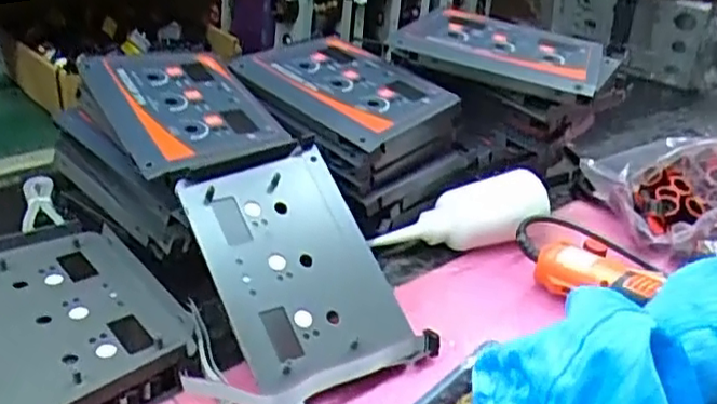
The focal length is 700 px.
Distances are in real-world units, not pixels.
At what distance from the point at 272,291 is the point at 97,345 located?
4.75 inches

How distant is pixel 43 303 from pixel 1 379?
0.244 ft

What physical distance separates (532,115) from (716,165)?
8.55 inches

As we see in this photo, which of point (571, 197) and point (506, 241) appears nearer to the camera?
point (506, 241)

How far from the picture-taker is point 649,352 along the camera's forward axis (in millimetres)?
252

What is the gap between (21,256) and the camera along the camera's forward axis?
1.755 ft

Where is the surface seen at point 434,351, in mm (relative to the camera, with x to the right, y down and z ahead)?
(55, 108, 507)

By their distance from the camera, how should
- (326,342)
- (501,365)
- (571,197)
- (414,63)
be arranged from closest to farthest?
1. (501,365)
2. (326,342)
3. (414,63)
4. (571,197)

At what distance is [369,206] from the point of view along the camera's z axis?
57.3cm

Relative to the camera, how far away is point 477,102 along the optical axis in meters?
0.634

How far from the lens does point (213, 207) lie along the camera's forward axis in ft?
1.662

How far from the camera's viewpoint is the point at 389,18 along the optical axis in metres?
0.918

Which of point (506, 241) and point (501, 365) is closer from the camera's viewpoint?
point (501, 365)

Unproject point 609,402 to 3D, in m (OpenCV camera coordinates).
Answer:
(0.091, 0.072, 0.253)

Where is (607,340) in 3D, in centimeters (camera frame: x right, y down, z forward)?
(9.3, 5.2, 26.1)

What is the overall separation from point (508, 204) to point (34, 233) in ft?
1.324

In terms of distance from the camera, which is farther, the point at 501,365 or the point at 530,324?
the point at 530,324

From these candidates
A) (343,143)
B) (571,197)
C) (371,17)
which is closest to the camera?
(343,143)

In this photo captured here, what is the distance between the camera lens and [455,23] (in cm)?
64.4

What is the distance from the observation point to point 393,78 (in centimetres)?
62.3

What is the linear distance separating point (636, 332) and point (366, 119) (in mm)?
343

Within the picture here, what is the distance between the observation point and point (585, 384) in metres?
0.256

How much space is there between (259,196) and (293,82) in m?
0.132
